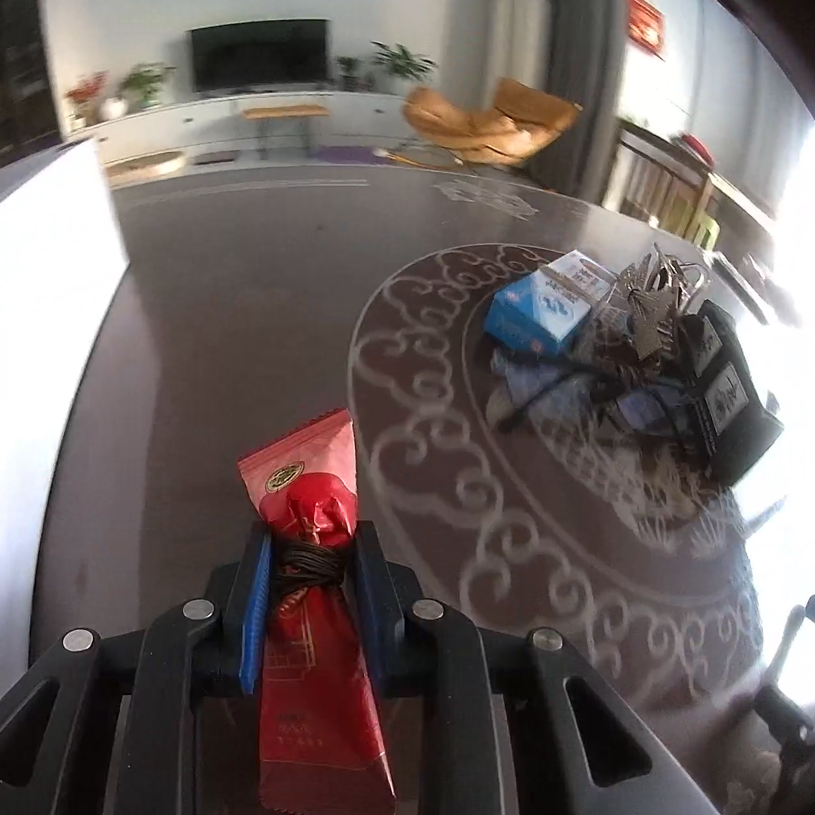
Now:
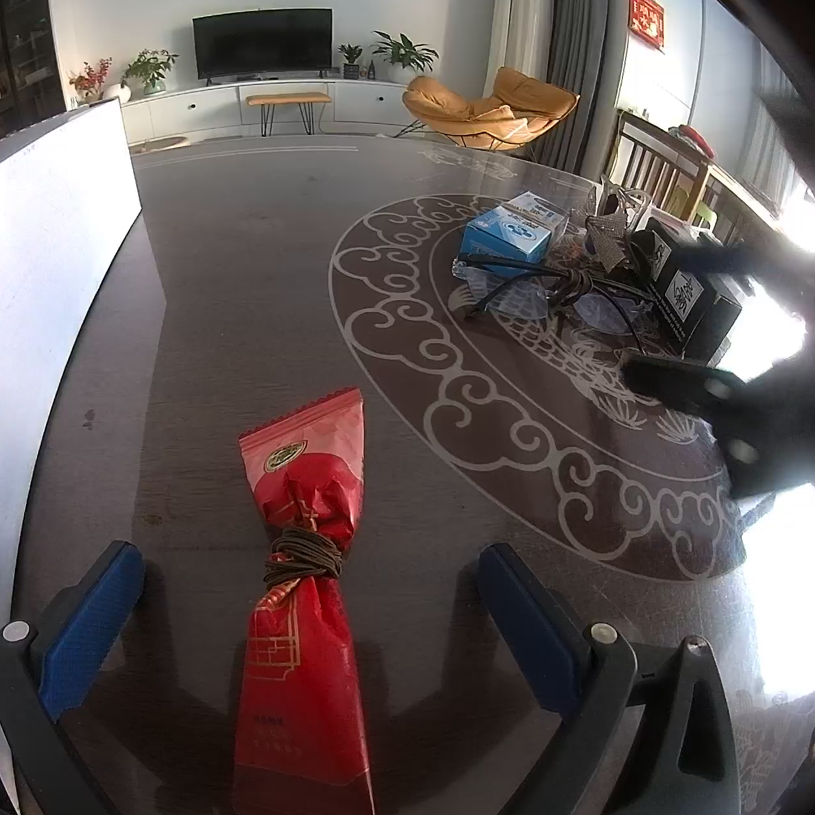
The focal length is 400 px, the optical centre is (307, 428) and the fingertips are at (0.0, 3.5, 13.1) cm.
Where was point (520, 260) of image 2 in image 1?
[565, 351]
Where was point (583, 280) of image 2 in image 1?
[632, 380]
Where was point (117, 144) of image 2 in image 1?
[96, 192]
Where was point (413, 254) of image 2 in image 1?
[443, 341]
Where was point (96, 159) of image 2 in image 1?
[76, 211]
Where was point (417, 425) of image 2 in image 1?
[453, 594]
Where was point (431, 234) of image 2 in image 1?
[461, 308]
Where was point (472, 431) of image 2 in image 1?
[510, 598]
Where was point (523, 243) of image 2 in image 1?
[557, 323]
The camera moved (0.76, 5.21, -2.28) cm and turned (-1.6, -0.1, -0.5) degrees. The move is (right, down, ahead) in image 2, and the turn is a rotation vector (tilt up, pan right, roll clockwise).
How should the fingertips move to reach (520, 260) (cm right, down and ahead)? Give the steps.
Match in image 1: (565, 351)
Lens distortion: too large to triangulate
Estimated depth ≈ 18.5 cm
Right of the camera ≈ 11.9 cm
Down from the camera ≈ -9.4 cm
From the fingertips = (right, down, depth) − fingertips = (11.9, -9.4, 18.5) − (0.0, 3.5, 13.1) = (11.9, -12.9, 5.4) cm
Would closing now pinch that exact spot? no
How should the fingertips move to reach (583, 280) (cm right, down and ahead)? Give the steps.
Match in image 1: (632, 380)
Lens distortion: too large to triangulate
Estimated depth ≈ 18.2 cm
Right of the camera ≈ 16.3 cm
Down from the camera ≈ -8.7 cm
From the fingertips = (right, down, depth) − fingertips = (16.3, -8.7, 18.2) − (0.0, 3.5, 13.1) = (16.3, -12.2, 5.1) cm
Would closing now pinch that exact spot? no
